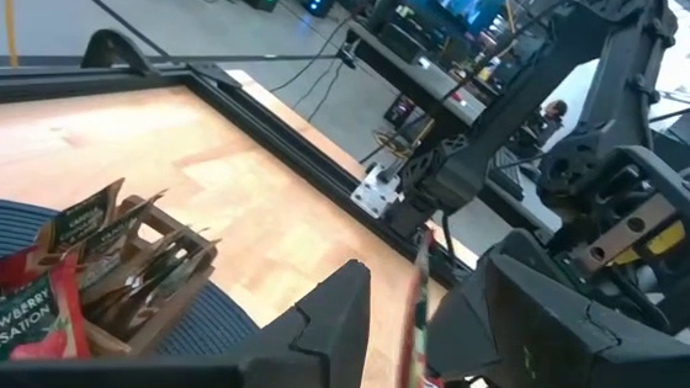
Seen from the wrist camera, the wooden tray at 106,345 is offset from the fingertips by 6 in left.
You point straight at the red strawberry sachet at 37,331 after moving 6 in left and 2 in down.
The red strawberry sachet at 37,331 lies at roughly 7 in from the camera.
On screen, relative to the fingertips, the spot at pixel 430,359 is lower.
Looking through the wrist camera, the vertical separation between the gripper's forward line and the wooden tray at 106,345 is 3 in down.
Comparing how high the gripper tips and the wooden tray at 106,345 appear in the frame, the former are higher.
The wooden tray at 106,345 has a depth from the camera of 8 in.
